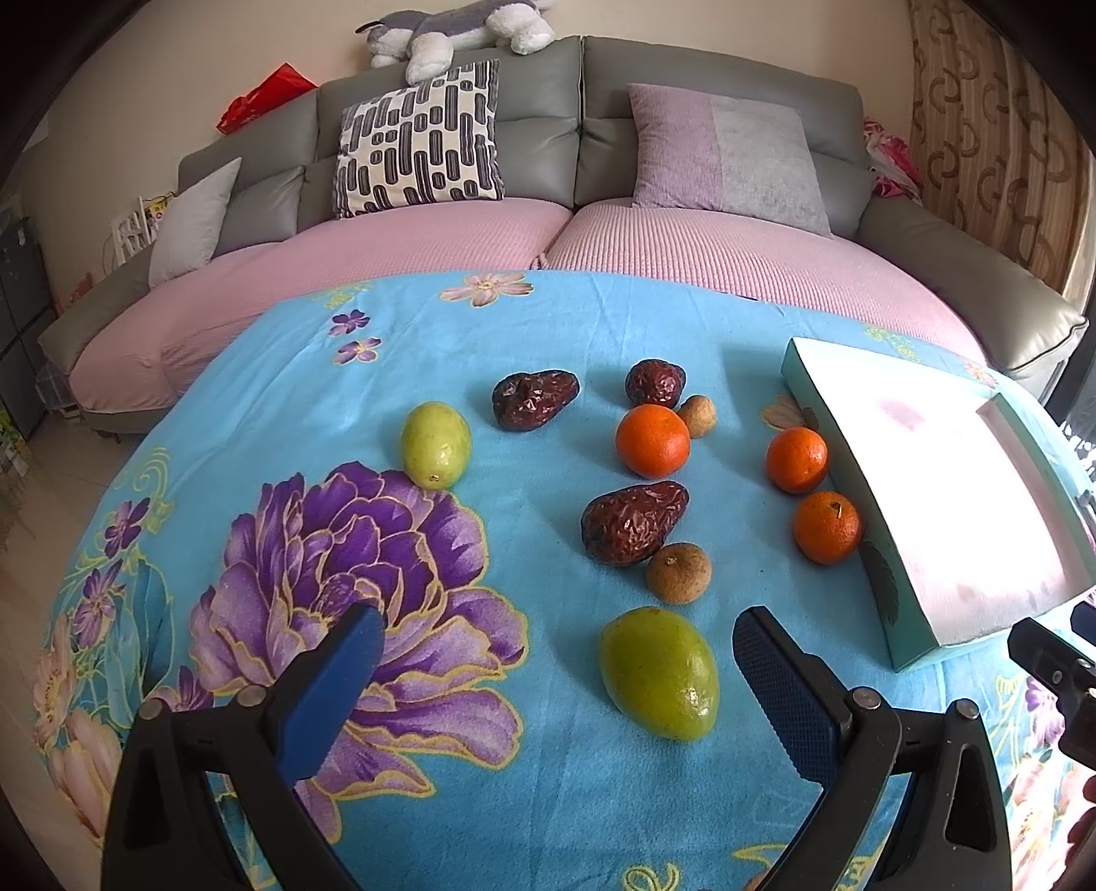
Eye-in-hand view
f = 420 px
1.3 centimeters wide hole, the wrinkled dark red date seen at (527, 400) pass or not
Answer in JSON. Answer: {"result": false}
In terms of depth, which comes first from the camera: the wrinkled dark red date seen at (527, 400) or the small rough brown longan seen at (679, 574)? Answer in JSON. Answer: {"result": "small rough brown longan"}
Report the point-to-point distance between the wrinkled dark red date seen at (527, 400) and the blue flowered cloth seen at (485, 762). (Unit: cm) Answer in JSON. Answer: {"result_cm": 17}
